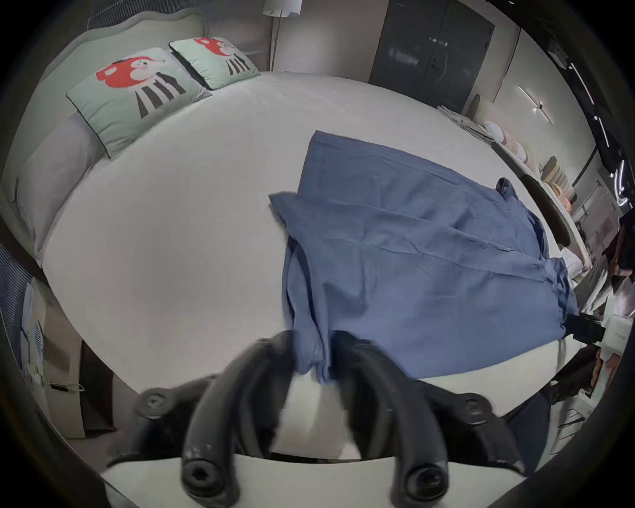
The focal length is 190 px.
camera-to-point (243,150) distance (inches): 9.3
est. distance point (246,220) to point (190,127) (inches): 13.1
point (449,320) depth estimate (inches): 6.0
